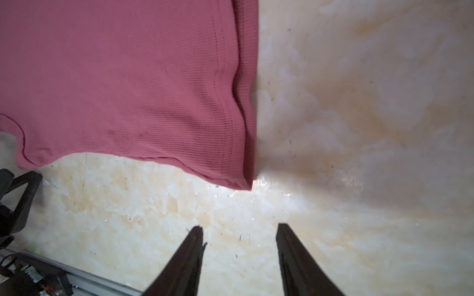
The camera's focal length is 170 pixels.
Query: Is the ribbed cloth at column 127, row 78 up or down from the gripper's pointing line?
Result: Up
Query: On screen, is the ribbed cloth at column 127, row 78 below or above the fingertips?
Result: Above
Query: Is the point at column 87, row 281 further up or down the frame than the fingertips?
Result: Down
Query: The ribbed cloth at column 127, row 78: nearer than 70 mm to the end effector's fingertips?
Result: No
